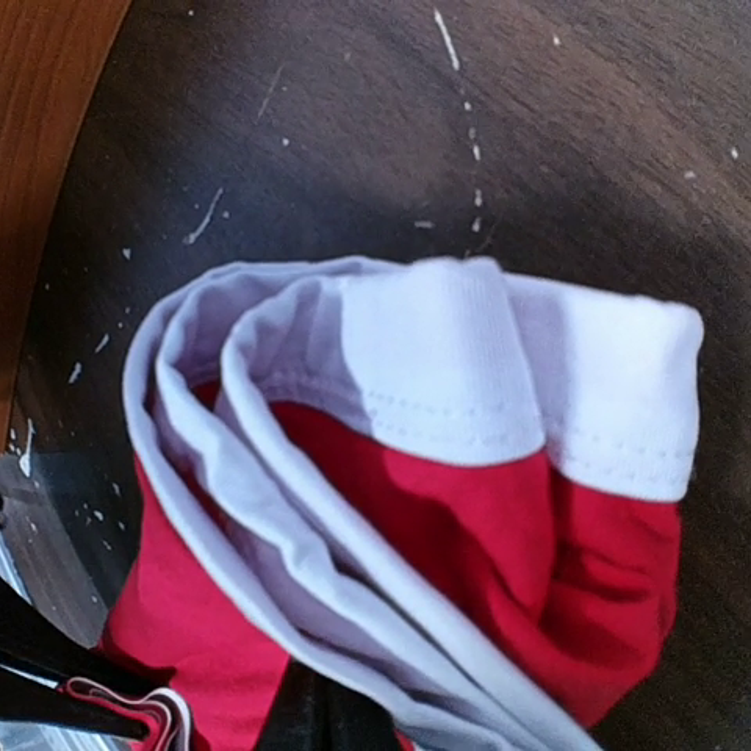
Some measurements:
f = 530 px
Looking at the gripper, is the red fabric at (560, 567) off to its left or its right?
Answer: Right
Depth of the red fabric at (560, 567) from the viewer in inches?
Answer: About 2.5 inches
In the end effector frame, what up/down move lines me up with the red fabric at (560, 567) in inches?
Answer: Up 1.5 inches
